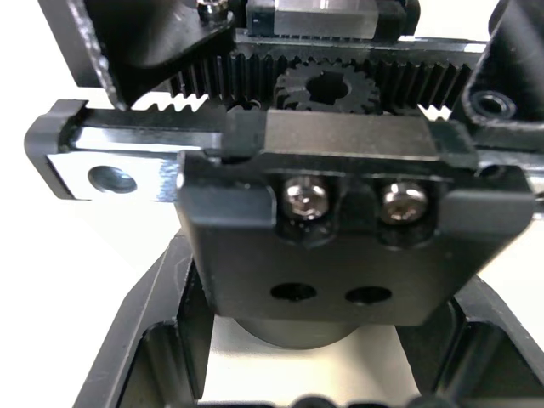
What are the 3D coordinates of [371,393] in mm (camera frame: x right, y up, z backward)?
(25, -48, -82)

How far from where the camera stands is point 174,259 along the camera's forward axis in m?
0.069

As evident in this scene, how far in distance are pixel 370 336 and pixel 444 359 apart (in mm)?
28

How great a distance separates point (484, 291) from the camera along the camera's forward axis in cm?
6.6

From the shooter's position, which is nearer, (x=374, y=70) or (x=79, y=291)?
(x=374, y=70)

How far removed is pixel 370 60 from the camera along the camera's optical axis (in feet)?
0.200

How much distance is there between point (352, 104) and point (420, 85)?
0.061 feet

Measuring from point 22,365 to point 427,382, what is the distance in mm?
97

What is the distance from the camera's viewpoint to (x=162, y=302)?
0.061 m

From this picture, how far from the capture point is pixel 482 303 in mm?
62

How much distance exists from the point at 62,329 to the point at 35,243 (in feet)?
0.098

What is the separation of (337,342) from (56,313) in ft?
0.256

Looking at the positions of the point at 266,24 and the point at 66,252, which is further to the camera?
the point at 66,252

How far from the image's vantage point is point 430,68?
63 mm

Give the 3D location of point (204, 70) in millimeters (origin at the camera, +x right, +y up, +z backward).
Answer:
(-12, 24, -61)

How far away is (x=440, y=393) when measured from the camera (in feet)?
0.215

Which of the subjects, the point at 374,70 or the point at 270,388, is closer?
the point at 374,70

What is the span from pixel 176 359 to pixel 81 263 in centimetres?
5.6

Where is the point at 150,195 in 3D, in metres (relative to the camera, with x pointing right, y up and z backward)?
(-0.019, 0.001, -0.053)

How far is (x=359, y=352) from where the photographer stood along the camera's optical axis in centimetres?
8.7

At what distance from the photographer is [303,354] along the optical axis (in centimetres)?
8.7
